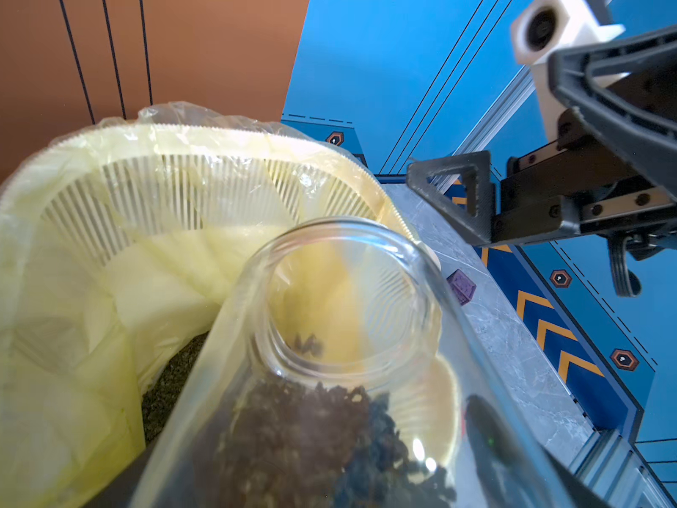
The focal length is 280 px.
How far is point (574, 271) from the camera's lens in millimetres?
657

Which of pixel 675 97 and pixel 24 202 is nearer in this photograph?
pixel 675 97

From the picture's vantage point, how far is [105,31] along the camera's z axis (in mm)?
347

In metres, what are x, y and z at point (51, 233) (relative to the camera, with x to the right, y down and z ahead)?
(-0.155, -0.011, 0.158)

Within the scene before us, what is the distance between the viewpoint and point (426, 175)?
19.2 cm

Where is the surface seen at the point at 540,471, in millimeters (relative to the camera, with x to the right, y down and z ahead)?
(45, 45, 62)

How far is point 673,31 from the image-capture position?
9.9 centimetres

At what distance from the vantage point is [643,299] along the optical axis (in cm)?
56.3

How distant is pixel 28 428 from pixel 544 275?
0.882 meters

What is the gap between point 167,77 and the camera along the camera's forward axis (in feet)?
1.337

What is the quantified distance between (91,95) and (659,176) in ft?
1.861

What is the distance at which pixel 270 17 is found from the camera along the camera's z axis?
394mm

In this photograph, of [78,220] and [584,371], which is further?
[584,371]

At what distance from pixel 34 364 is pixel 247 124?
7.38 inches

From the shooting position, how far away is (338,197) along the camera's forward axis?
10.85 inches

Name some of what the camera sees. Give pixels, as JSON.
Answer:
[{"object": "tea leaves", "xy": [309, 422]}]

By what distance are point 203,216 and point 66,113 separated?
12.99 inches

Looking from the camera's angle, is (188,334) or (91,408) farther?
(188,334)
